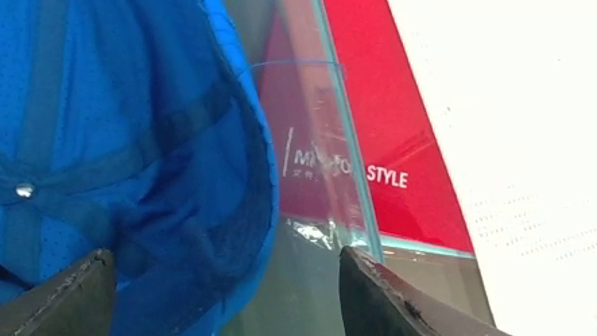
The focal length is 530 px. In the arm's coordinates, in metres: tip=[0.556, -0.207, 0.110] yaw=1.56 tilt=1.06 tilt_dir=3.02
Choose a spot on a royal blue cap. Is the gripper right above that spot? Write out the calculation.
Royal blue cap: pixel (12, 139)
Spot straight below the gripper: (215, 264)
Offset right in the image ≈ -0.074 m
Offset up in the image ≈ 0.050 m
Image right, in the arm's axes = (cos(yaw), sin(yaw)) = (cos(1.56), sin(1.56)) = (0.011, 1.000)
Image up, in the arm's axes = (-sin(yaw), cos(yaw)) = (-1.000, 0.011)
Move = offset right × image right + offset up × image up = -0.074 × (0.011, 1.000) + 0.050 × (-1.000, 0.011) = (-0.051, -0.073) m
Goal = tip + move = (0.556, -0.207) + (-0.051, -0.073) = (0.505, -0.280) m
Distance to move = √((-0.051)² + (-0.073)²) = 0.089 m
Lined up (within 0.02 m)? 0.089 ≥ 0.02, so no
